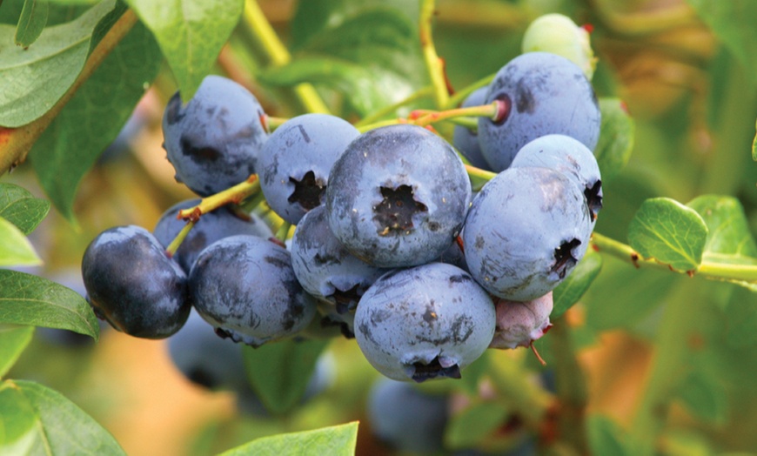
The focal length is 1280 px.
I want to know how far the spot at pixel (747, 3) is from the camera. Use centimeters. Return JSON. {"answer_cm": 19.9}
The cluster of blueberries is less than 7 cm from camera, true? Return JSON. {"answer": false}
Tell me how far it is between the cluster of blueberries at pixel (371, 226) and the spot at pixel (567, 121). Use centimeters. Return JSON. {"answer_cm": 3.0}
